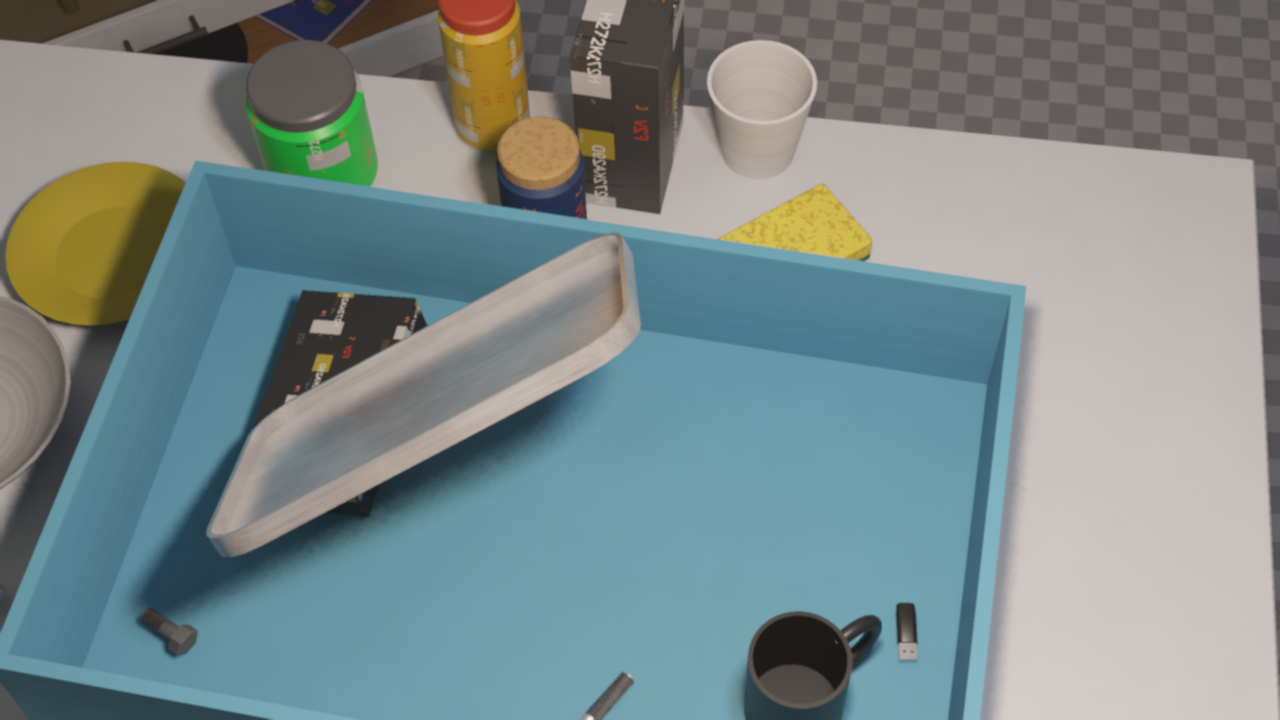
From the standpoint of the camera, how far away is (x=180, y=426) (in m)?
1.369

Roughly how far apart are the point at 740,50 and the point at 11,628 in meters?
0.688

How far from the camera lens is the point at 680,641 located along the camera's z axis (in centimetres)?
127.1

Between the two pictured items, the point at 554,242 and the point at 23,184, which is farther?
the point at 23,184

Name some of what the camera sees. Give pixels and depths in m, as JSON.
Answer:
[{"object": "plate", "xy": [92, 241], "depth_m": 1.459}, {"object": "mug", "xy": [804, 666], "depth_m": 1.256}]

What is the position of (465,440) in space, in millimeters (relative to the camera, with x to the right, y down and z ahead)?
(-127, 59, 1359)

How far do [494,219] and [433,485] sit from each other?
0.196m

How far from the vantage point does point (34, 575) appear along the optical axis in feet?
3.859

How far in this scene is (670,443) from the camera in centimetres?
135.4

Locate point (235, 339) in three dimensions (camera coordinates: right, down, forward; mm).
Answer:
(-306, -15, 1409)

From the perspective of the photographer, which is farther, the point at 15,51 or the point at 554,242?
the point at 15,51

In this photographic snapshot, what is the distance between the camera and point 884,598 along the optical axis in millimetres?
1286

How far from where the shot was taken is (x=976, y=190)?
147.6 cm

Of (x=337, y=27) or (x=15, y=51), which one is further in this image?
(x=337, y=27)

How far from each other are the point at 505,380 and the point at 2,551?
42.8 centimetres

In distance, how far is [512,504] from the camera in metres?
1.330

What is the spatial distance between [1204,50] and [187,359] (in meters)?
1.768

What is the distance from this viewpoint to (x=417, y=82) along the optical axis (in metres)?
1.545
